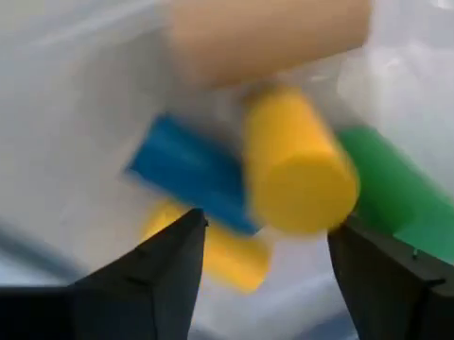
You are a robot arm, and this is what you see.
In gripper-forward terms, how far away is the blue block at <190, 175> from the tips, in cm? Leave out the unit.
2.1
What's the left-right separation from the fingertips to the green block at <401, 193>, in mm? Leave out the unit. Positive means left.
-45
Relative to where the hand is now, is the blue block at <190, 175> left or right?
left
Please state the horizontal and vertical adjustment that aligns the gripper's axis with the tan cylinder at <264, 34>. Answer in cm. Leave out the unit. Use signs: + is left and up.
[0.3, 6.1]
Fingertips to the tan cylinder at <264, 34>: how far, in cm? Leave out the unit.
6.2
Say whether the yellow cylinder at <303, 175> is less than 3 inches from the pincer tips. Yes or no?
Yes
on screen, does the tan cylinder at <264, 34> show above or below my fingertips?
Above
